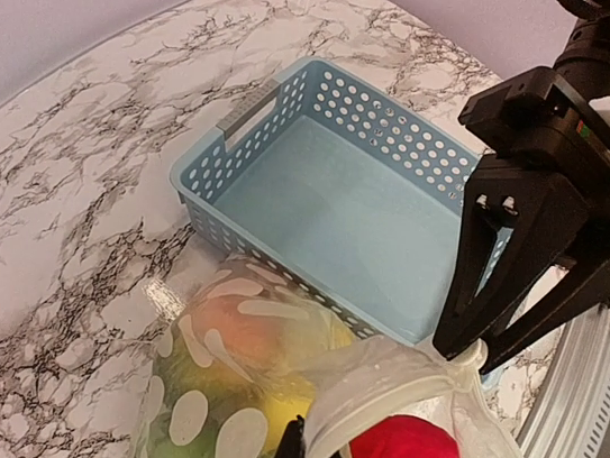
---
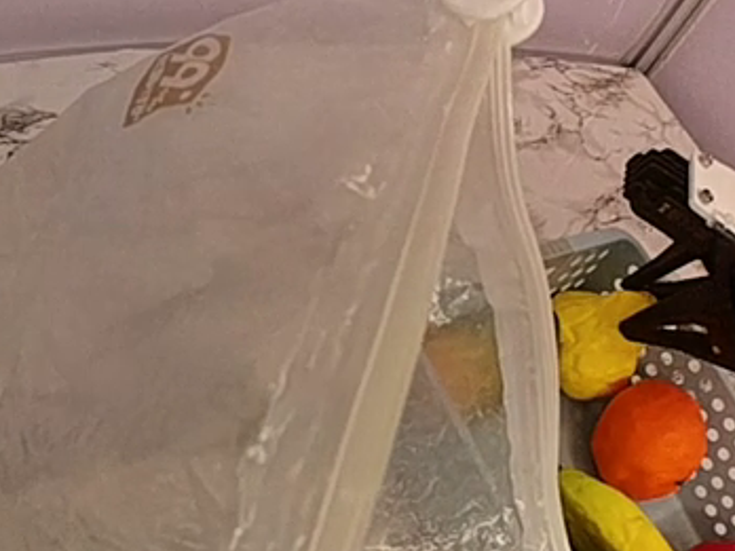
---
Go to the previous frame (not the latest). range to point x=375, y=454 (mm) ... 175
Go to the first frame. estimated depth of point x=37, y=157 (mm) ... 345
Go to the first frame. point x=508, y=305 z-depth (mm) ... 120
